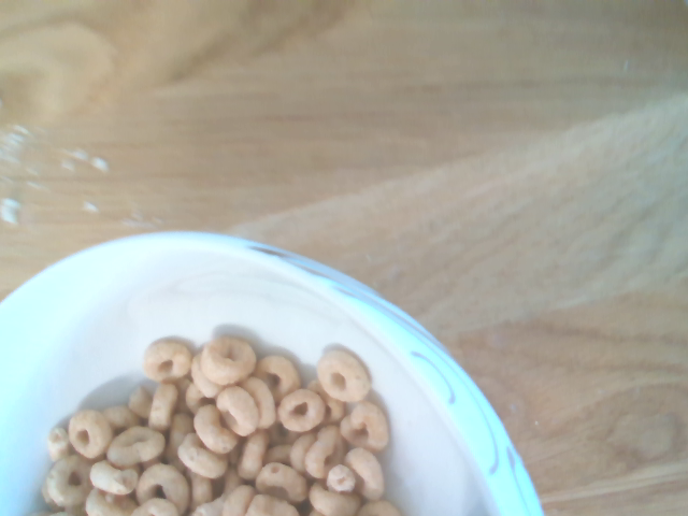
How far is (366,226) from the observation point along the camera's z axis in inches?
8.12

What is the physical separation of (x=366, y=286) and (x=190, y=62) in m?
0.094

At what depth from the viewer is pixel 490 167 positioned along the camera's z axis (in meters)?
0.201

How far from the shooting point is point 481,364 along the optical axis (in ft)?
0.653

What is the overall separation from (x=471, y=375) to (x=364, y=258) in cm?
4.9

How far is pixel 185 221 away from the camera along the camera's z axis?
215mm

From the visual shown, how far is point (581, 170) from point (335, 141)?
75mm

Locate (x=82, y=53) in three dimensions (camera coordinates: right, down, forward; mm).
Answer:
(-89, -68, 223)

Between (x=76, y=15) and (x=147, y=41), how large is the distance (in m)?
0.028

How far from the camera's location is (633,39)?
196 mm

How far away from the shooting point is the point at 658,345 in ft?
0.629

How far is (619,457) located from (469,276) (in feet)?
0.222

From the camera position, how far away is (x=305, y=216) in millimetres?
209

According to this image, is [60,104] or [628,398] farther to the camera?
[60,104]

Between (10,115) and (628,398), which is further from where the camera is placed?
(10,115)

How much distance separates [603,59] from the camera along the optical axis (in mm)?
197

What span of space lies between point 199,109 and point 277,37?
0.114 ft

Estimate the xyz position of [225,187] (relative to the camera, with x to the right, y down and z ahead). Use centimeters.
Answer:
(-3.9, -2.1, 21.4)

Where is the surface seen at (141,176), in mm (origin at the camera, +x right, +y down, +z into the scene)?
(-68, -25, 218)

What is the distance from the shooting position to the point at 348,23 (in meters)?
0.209
